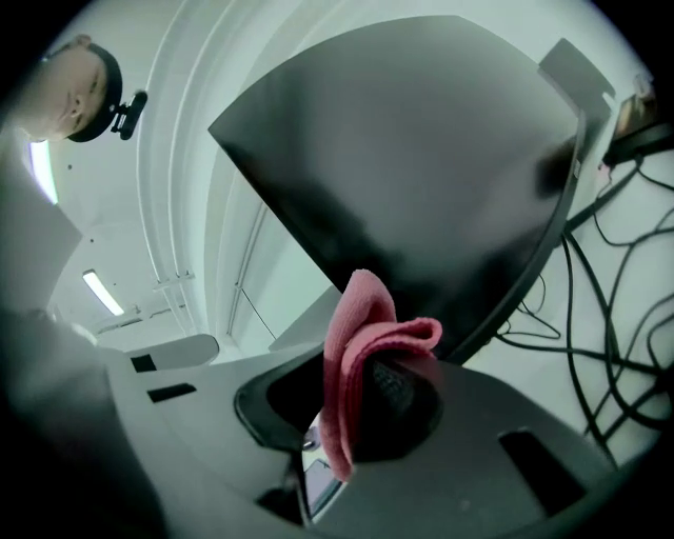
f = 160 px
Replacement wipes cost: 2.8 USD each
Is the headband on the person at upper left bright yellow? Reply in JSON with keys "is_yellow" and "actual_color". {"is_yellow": false, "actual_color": "black"}
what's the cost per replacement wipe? 2.8 USD
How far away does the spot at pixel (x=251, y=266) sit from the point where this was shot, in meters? 1.430 m.
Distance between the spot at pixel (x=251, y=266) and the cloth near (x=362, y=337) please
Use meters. 1.607 m.
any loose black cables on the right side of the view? Yes, several
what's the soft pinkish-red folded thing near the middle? A folded cloth
